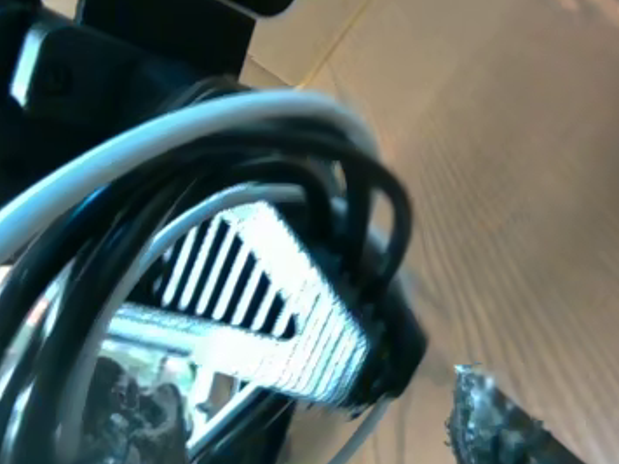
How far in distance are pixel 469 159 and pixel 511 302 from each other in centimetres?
12.9

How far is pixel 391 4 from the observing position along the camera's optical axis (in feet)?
2.297

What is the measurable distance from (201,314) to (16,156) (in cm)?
5.4

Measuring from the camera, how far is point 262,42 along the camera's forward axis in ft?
2.682

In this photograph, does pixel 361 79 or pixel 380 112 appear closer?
pixel 380 112

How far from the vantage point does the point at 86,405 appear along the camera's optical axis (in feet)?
0.276

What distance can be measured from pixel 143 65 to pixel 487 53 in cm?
38.1

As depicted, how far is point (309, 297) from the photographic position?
0.336 ft

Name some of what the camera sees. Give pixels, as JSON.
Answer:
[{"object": "coil", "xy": [65, 180]}]

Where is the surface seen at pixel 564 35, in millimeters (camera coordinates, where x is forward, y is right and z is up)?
(369, 167, 128)

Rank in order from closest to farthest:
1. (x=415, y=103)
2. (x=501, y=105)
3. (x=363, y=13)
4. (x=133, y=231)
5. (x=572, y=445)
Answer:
(x=133, y=231)
(x=572, y=445)
(x=501, y=105)
(x=415, y=103)
(x=363, y=13)

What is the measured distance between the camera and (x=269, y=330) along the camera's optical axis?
106 mm

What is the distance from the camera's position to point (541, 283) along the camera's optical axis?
0.933 ft

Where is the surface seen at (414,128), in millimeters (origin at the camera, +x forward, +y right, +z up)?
(484, 89, 89)

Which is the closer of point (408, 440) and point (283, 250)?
point (283, 250)

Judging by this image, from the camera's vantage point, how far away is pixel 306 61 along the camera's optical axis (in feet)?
2.736

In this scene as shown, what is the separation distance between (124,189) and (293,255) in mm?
32

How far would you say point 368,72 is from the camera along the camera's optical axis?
2.119 ft
